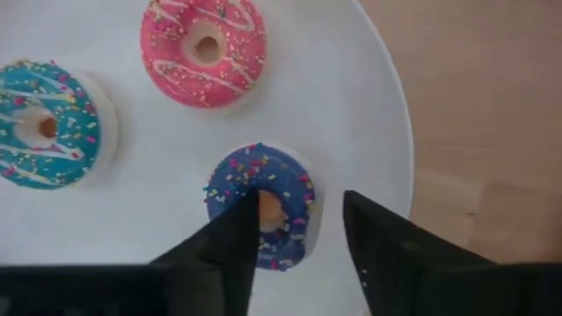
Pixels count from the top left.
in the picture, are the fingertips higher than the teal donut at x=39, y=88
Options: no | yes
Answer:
no
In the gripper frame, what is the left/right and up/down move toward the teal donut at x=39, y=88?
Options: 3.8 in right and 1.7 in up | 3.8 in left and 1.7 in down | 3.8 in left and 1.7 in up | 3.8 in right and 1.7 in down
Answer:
3.8 in left and 1.7 in up
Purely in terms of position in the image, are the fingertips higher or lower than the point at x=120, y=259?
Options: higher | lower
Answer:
higher
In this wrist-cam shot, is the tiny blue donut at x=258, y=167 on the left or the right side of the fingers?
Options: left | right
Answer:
left
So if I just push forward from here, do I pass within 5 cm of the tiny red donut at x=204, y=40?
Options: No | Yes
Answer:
No
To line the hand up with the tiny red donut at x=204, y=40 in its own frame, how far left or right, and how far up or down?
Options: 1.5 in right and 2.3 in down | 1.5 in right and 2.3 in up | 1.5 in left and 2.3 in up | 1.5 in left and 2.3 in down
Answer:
1.5 in left and 2.3 in up
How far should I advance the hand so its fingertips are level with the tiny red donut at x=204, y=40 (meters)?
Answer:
0.018 m
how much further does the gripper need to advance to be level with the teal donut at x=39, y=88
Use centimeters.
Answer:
0.8 cm
